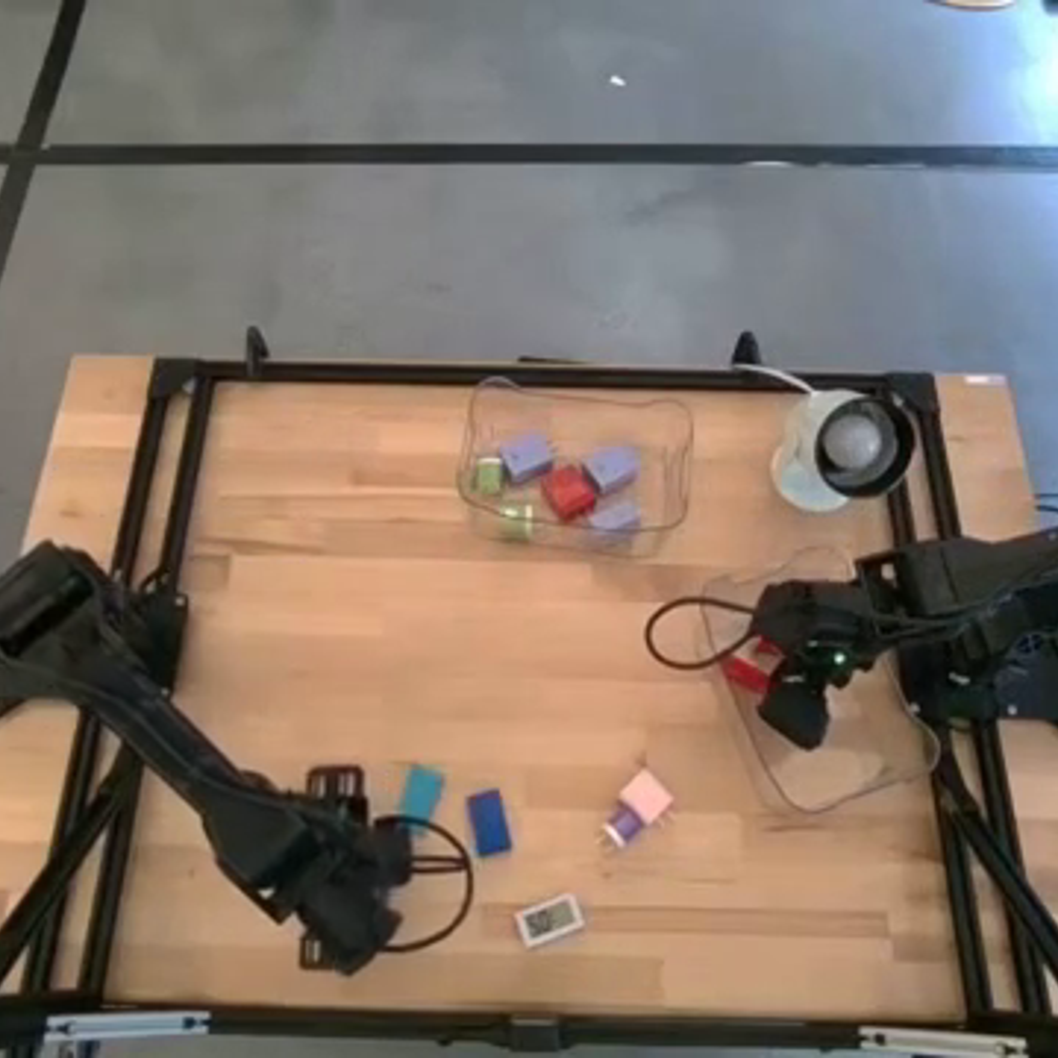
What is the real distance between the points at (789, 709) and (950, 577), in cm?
19.2
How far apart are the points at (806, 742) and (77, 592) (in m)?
0.631
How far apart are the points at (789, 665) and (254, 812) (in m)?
0.565
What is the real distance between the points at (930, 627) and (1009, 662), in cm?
21.3
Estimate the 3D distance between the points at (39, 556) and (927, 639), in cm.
69.0
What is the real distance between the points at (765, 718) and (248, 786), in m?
0.463
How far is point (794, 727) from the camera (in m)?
0.858
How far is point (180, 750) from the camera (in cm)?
67.4
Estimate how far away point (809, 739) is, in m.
0.858
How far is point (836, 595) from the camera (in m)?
0.787
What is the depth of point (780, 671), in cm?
99.9
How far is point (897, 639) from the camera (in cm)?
77.9
